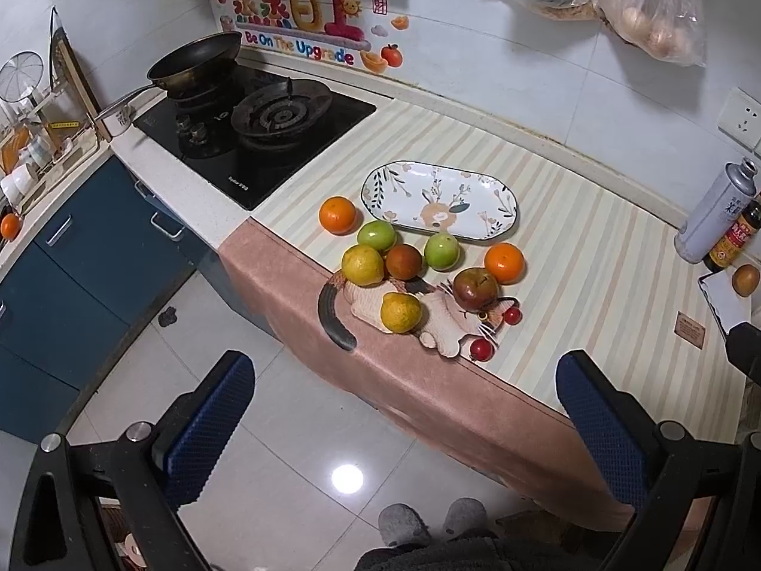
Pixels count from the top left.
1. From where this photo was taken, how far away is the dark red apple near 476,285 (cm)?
51.3 centimeters
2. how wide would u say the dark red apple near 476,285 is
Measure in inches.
2.6 inches
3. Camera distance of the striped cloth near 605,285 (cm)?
56.7 centimeters
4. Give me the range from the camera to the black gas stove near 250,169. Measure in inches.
29.0 inches
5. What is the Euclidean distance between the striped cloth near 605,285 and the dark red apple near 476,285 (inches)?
10.0 inches
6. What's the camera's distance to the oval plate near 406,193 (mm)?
679 millimeters
